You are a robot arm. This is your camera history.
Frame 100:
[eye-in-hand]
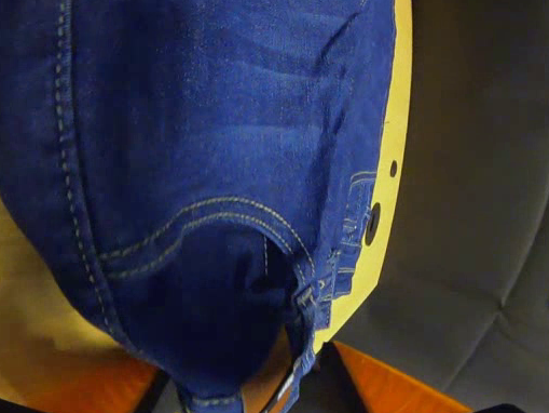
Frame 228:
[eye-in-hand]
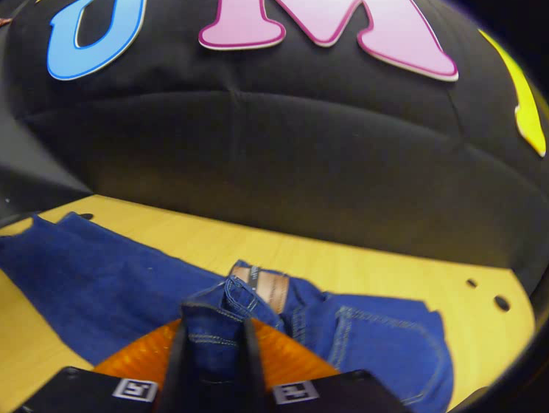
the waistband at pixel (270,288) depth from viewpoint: 24 cm
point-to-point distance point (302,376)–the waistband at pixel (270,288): 17 cm
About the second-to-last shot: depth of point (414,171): 48 cm
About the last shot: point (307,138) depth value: 34 cm
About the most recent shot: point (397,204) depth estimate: 37 cm
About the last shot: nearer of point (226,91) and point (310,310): Point (310,310)
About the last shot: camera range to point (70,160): 46 cm
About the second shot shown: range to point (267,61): 28 cm
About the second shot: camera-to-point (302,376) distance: 7 cm
